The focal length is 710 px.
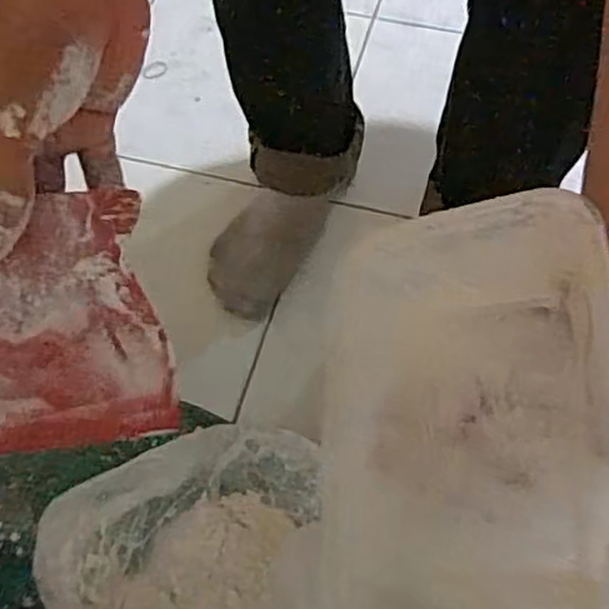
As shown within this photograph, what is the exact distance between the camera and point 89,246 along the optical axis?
11.93 inches

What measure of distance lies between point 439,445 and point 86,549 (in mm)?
158

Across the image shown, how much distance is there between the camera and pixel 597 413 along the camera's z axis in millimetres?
284

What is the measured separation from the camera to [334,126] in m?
0.668

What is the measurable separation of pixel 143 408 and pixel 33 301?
65 millimetres

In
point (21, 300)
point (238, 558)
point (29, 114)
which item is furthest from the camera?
point (238, 558)

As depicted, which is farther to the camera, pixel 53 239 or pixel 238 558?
pixel 238 558

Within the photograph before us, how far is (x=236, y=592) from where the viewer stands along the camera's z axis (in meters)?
0.357

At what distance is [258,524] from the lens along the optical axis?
375 mm

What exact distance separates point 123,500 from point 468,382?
163 millimetres

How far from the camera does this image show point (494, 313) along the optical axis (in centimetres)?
32.1

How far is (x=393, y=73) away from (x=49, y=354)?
84.4 centimetres

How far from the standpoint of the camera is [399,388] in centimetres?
32.4

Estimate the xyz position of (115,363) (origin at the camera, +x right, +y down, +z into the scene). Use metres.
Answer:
(-0.081, 0.025, 0.309)

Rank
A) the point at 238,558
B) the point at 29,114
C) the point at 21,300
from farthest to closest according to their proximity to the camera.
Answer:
the point at 238,558, the point at 21,300, the point at 29,114

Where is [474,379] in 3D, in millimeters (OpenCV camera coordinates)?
(76, 33, 316)

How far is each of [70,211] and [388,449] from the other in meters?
0.171

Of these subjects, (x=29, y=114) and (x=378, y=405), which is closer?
(x=29, y=114)

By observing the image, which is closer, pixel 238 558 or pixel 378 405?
pixel 378 405

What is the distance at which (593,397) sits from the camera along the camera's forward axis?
28.7 cm

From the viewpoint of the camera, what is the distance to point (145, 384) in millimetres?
312

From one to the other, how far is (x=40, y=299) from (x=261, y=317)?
1.421ft

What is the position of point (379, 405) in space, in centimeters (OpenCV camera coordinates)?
(3.4, 4.6, 32.3)
